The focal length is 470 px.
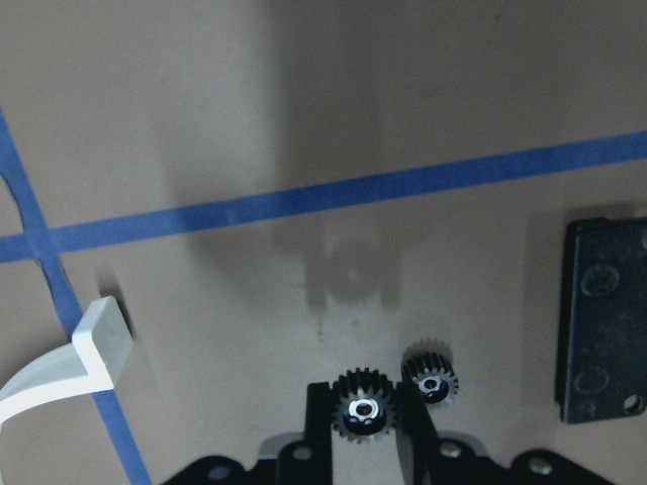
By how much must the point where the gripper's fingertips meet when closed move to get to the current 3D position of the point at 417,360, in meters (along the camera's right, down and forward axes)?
(0.025, -0.009, 0.033)

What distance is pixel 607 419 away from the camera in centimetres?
20.1

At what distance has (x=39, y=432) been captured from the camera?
198 mm

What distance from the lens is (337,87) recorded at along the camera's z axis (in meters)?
0.154

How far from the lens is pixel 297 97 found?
155 millimetres

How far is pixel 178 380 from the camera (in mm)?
194

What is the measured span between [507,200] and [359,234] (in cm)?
5.6

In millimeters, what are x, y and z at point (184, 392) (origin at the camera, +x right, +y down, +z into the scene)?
(-60, 63, 196)

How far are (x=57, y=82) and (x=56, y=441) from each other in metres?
0.149

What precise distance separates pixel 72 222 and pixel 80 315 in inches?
1.50

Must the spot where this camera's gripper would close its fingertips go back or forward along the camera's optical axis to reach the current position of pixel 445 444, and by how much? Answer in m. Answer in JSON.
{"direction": "back", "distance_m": 0.048}

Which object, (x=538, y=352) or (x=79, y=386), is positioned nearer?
(x=79, y=386)

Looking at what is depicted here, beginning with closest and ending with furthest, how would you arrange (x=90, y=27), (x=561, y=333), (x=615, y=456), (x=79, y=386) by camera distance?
(x=90, y=27) → (x=79, y=386) → (x=561, y=333) → (x=615, y=456)

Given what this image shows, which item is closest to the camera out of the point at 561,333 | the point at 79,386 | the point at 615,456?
the point at 79,386

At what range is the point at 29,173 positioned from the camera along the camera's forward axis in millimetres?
160

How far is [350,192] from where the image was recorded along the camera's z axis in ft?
0.553

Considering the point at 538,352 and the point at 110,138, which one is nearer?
the point at 110,138

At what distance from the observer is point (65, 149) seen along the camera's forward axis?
0.158m

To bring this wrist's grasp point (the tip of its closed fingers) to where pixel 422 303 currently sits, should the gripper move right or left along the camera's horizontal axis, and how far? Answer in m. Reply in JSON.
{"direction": "right", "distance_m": 0.025}

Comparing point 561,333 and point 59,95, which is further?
point 561,333

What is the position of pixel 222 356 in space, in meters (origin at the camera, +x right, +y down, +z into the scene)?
(-0.043, 0.047, 0.190)

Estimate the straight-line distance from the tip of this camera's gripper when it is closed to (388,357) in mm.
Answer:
37

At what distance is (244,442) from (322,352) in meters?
0.057

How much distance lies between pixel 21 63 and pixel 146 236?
0.220ft

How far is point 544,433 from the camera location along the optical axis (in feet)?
0.689

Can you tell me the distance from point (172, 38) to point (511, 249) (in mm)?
140

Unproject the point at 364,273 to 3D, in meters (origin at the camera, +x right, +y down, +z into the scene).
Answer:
(0.014, 0.012, 0.180)
